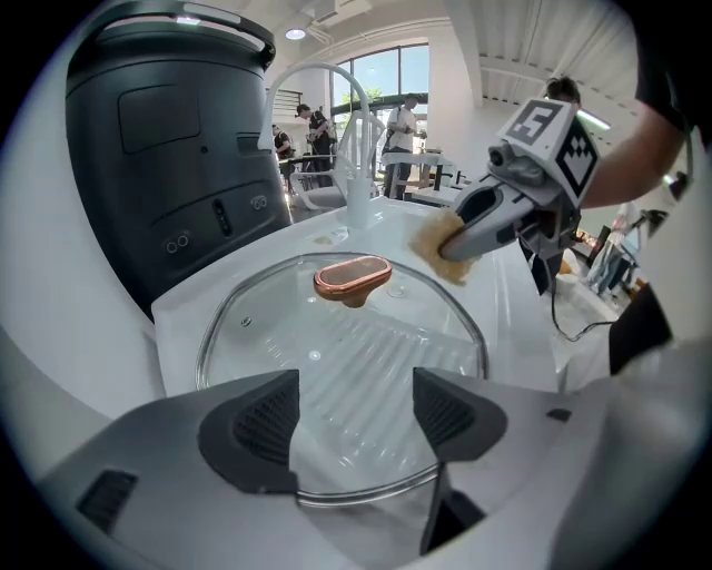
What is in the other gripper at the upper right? It is holding a tan, sponge-like piece of material.
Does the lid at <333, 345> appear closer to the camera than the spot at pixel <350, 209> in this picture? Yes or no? yes
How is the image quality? It is a wide fisheye view with dark corners, and the scene is brightly lit with the background a little soft.
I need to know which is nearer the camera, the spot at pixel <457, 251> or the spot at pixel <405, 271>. the spot at pixel <457, 251>
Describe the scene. A gripper reaches toward a clear glass lid with a copper-coloured handle, resting over a white sink with a ridged surface. A second gripper with black-and-white markers holds a tan sponge-like piece near a white faucet. Behind them are a tall black object and several people in a bright room with large windows.
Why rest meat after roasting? Resting lets the juices settle back into the meat so fewer run out when it is cut.
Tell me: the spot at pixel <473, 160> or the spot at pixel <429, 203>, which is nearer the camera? the spot at pixel <429, 203>
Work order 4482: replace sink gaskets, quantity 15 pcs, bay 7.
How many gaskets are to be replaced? 15 pcs
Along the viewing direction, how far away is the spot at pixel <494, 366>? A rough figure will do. approximately 5in
